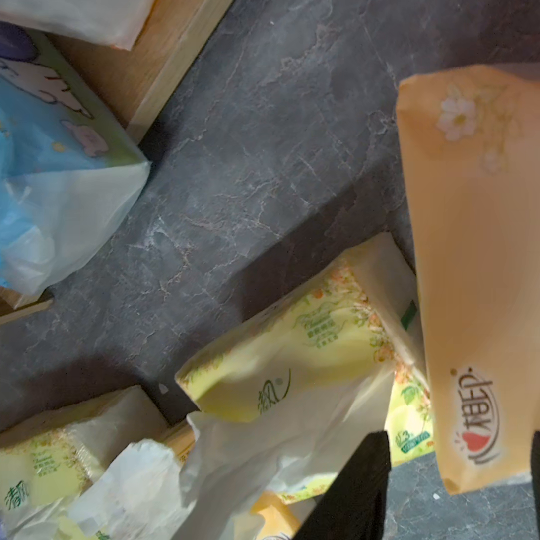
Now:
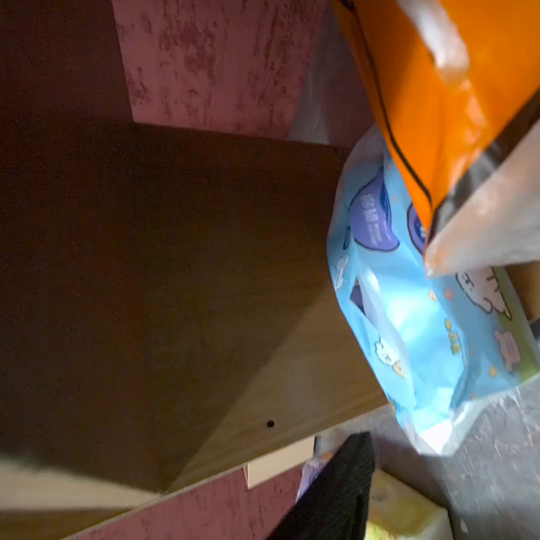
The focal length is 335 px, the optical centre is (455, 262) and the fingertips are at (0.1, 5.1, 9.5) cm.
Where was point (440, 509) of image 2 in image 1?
[130, 387]
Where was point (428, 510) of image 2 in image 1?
[112, 396]
